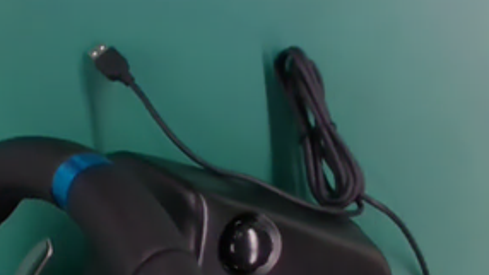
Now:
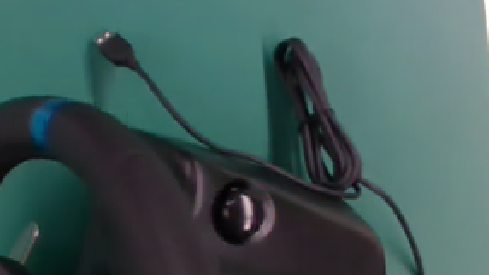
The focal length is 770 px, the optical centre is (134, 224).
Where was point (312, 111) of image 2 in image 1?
[313, 124]
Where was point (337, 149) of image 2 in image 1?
[339, 164]
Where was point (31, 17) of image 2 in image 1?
[17, 28]
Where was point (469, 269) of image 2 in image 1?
out of view
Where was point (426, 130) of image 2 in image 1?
[432, 133]
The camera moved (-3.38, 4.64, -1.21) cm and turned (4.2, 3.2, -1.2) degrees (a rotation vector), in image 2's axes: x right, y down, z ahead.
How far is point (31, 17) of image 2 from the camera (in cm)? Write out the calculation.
In image 1: (17, 28)
Lens distortion: small
Without the rotation = (17, 28) rotated by (-4.2, -3.2, 1.2) degrees = (-22, 83)
Disparity in y = 83 - 17 = 66 px
Pixels from centre = 83 - 224 = -141 px
Depth = (focal length * move down - pixels from centre * move ahead) / disparity = (770 * 4.64 - (-141) * (-1.21)) / 66 = (3572.8 - 170.61) / 66 = 3402.19 / 66 = 51.5 cm
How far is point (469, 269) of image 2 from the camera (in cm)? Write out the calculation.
In image 1: out of view, so can't triangulate
Depth ~ 54.7 cm
